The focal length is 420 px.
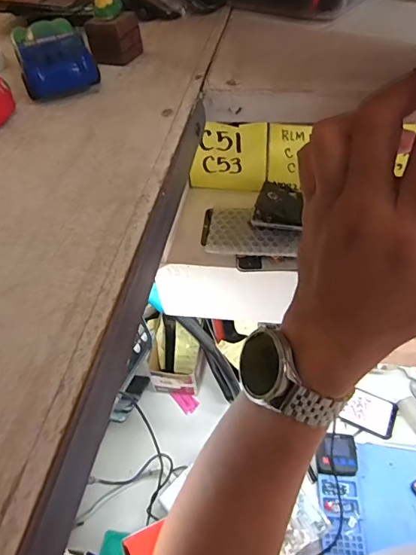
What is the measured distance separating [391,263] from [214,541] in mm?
237

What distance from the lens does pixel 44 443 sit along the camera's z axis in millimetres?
106

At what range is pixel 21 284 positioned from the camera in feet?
0.478

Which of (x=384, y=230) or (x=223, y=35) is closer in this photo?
(x=384, y=230)

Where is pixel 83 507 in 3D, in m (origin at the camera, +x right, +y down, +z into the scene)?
(-0.227, 0.417, 0.776)

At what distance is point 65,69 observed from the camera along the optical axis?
0.732ft

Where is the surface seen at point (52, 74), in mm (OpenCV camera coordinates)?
(-82, -106, 222)

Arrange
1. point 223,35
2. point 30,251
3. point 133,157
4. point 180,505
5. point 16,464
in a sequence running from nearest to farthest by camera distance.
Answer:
point 16,464, point 30,251, point 133,157, point 223,35, point 180,505

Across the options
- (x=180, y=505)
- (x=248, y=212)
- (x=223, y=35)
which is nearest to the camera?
(x=223, y=35)

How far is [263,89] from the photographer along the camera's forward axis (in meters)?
0.222

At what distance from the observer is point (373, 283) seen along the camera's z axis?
0.705ft

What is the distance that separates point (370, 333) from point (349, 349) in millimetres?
15

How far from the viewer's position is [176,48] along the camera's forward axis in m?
0.270

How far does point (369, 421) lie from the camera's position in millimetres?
841

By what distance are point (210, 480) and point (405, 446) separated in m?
0.658

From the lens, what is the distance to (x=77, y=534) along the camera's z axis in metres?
0.746

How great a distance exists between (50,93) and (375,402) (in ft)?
2.775

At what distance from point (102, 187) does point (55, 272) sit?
4.9 centimetres

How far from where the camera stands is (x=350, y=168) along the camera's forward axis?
20.8 centimetres

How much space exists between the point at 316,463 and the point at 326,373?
628mm

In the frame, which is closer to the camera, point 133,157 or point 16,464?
point 16,464

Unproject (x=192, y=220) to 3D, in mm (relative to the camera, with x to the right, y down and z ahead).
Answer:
(-18, -67, 499)

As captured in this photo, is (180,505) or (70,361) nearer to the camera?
(70,361)
